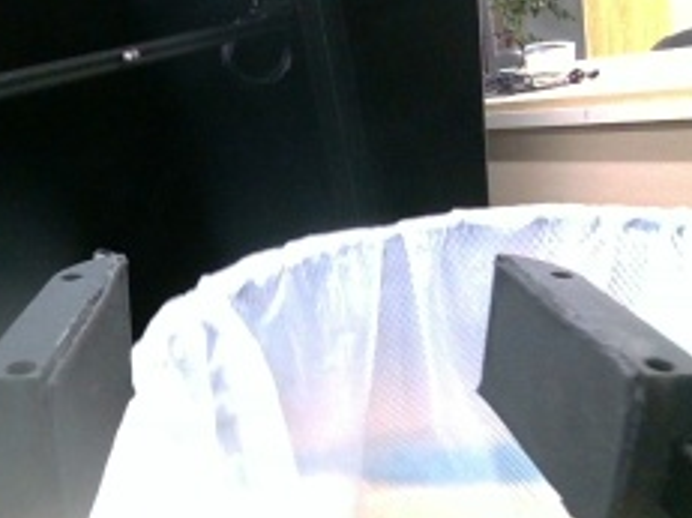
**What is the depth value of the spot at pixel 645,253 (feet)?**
1.0

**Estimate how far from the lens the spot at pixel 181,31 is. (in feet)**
4.8

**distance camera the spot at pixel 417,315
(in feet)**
1.1

